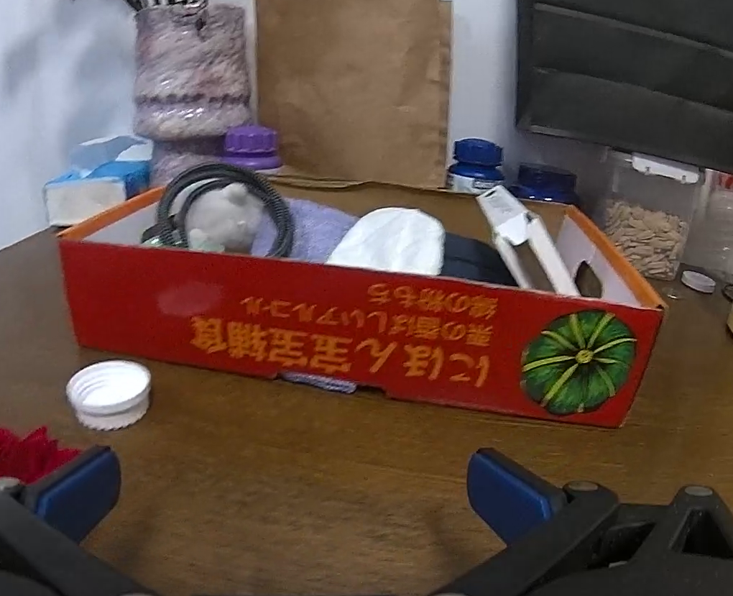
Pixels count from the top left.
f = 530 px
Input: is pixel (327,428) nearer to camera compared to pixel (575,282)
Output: Yes
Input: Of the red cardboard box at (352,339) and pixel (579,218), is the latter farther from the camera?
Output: Yes
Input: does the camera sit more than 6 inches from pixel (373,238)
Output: Yes
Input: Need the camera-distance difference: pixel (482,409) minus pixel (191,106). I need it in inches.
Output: About -9 inches
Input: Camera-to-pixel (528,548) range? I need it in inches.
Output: About 3 inches
